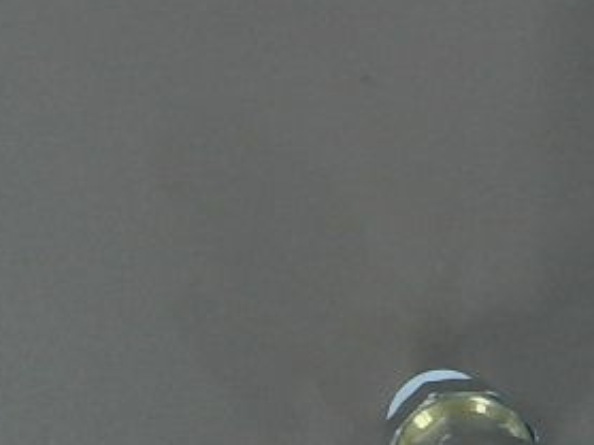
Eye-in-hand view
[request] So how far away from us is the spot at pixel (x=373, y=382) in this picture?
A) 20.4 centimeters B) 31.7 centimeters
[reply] B)
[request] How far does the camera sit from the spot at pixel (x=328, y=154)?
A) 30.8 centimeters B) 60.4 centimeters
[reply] A)
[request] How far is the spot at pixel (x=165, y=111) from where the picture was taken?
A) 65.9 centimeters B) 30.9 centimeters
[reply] B)
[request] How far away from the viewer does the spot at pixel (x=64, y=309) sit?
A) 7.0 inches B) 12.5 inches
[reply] B)
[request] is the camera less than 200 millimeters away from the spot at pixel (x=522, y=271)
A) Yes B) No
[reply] B)
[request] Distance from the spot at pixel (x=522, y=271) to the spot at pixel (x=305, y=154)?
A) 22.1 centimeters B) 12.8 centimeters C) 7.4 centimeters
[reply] C)
